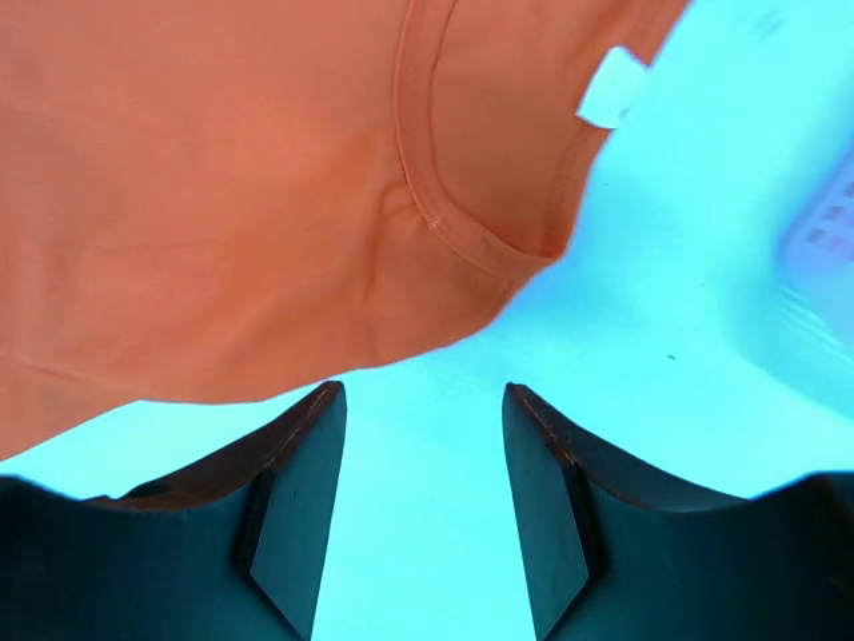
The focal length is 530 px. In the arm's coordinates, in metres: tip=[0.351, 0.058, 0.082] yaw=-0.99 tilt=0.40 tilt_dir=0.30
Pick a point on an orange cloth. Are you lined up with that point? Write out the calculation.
Orange cloth: at (264, 196)
Where the gripper would land: (402, 280)
Error right in the picture ≈ -0.052 m
Error up in the picture ≈ 0.038 m
Picture right, in the arm's axes = (cos(yaw), sin(yaw)) = (cos(-0.99), sin(-0.99)) = (0.549, -0.836)
Picture up, in the arm's axes = (-sin(yaw), cos(yaw)) = (0.836, 0.549)
Move = error right × picture right + error up × picture up = -0.052 × (0.549, -0.836) + 0.038 × (0.836, 0.549) = (0.003, 0.064) m
Target = tip + move = (0.351, 0.058) + (0.003, 0.064) = (0.354, 0.122) m
Distance to move = √(0.003² + 0.064²) = 0.064 m
Lined up (within 0.02 m)? 0.064 ≥ 0.02, so no
